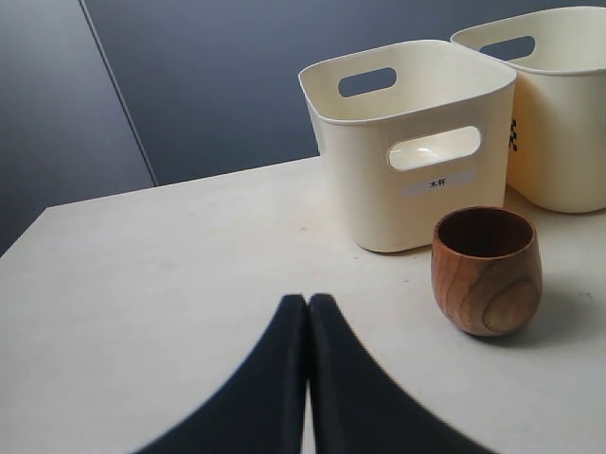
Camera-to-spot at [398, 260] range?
Approximately 47.1 centimetres

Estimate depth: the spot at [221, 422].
Approximately 6.6 centimetres

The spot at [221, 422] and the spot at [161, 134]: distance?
Approximately 109.7 centimetres

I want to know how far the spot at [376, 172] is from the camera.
Approximately 42.8 centimetres

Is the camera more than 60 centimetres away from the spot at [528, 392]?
No

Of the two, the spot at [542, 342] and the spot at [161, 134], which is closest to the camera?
The spot at [542, 342]

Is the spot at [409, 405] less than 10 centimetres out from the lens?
Yes

